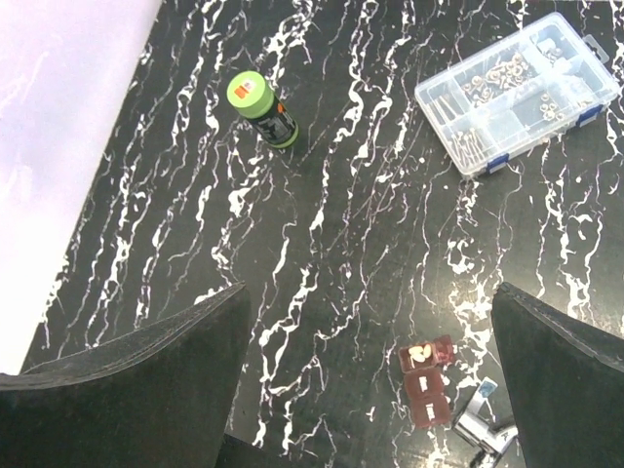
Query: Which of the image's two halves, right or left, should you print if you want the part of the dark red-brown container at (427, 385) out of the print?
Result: Left.
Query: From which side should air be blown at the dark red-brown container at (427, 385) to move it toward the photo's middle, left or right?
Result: Right.
